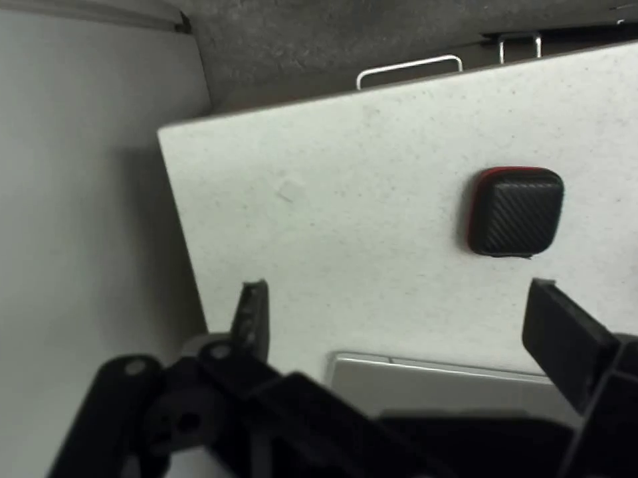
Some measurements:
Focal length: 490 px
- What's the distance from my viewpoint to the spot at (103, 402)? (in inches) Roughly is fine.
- roughly 4in
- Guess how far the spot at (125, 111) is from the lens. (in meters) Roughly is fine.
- roughly 0.59m
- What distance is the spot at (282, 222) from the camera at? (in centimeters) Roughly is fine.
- roughly 42cm
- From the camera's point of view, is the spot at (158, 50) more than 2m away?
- no
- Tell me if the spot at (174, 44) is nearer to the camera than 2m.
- yes
